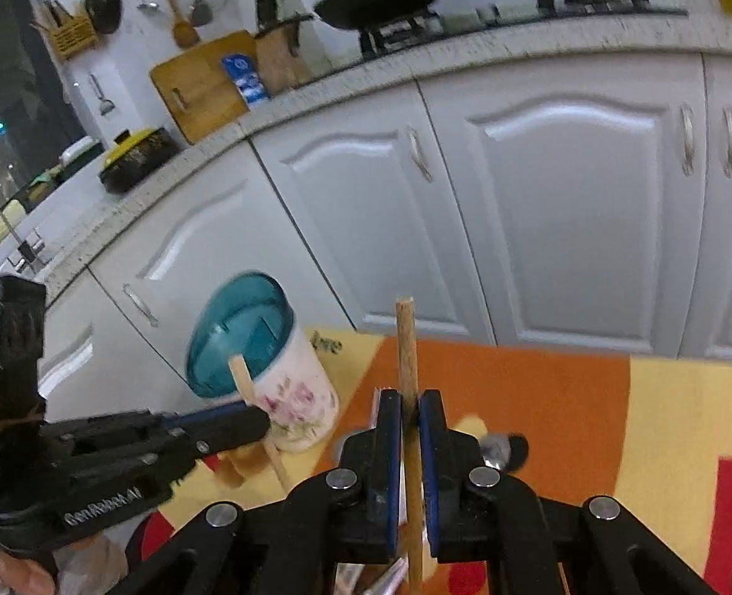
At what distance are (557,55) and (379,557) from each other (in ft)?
1.87

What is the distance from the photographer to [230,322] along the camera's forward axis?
378 mm

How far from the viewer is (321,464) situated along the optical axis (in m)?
0.34

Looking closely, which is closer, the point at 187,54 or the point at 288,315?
the point at 288,315

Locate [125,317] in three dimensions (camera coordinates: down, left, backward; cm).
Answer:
(3.5, 46.3, -63.7)

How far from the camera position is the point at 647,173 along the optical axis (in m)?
0.44

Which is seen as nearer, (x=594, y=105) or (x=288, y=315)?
(x=288, y=315)

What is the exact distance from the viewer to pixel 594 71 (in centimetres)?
38.9

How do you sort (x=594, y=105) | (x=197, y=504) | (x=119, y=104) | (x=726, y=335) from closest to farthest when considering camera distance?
(x=197, y=504), (x=594, y=105), (x=726, y=335), (x=119, y=104)

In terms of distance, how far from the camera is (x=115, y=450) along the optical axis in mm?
128

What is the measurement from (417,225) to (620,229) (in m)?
0.40

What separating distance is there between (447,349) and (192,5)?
1256 millimetres

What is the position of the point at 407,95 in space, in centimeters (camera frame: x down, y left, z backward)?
(-33.3, -6.3, -57.0)

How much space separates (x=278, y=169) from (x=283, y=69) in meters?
0.43

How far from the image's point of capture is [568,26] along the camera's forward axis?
350 mm

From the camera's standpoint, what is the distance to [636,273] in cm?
56.7

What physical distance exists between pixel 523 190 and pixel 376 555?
62.9 cm

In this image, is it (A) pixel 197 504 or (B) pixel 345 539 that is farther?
(A) pixel 197 504

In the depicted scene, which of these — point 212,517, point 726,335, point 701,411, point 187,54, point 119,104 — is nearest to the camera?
point 212,517

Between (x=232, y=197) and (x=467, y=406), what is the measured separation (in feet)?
2.32

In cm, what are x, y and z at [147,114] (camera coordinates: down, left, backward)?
(-59.9, 73.2, -101.9)

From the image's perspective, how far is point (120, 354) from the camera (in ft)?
2.07

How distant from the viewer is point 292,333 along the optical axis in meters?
0.31
